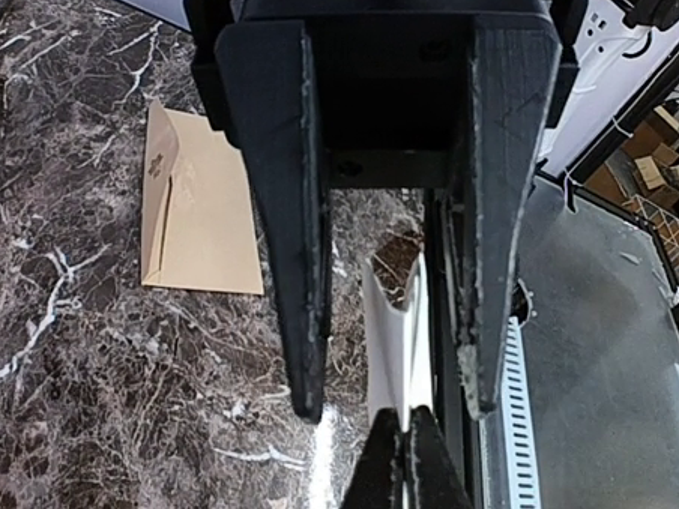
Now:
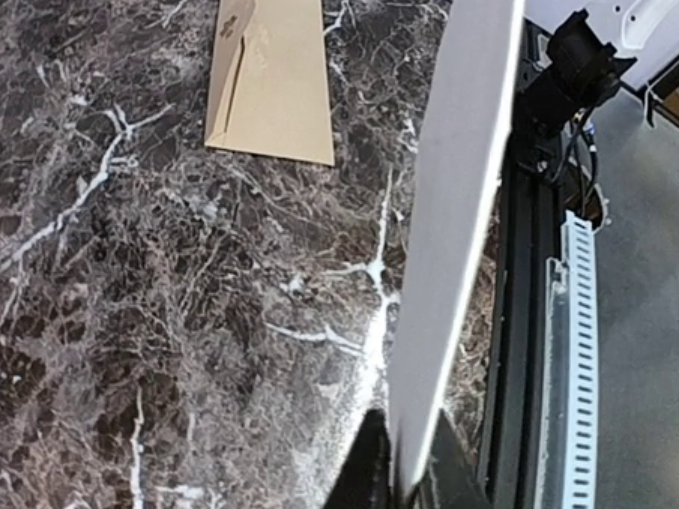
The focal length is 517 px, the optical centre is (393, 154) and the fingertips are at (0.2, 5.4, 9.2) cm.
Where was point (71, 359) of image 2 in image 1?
[38, 491]
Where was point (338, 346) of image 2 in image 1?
[283, 463]
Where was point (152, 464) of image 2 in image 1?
out of view
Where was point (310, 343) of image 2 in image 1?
[256, 462]
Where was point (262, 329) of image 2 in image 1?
[210, 454]
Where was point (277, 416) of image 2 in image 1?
out of view
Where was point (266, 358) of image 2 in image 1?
[217, 479]
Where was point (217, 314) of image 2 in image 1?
[168, 443]
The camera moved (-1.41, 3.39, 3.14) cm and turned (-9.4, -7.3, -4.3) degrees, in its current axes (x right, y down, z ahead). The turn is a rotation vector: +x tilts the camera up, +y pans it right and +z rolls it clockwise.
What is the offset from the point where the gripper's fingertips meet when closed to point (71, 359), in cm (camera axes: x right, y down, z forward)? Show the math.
Match in image 1: (38, 491)
Lens distortion: too large to triangulate
Estimated depth: about 25.1 cm
Right of the camera: about -19.3 cm
Down from the camera: about 12.3 cm
From the fingertips = (right, down, depth) - fingertips = (-19.3, 12.3, 25.1) - (0.2, 5.4, 9.2) = (-19.5, 6.9, 15.9) cm
Would closing now pinch that exact spot? no
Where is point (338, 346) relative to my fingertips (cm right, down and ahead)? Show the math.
Match in image 1: (283, 463)
Lens distortion: too large to triangulate
Estimated depth: about 34.1 cm
Right of the camera: about -3.8 cm
Down from the camera: about 13.3 cm
From the fingertips = (right, down, depth) - fingertips = (-3.8, 13.3, 34.1) - (0.2, 5.4, 9.2) = (-4.0, 7.9, 24.9) cm
Would closing now pinch that exact spot? no
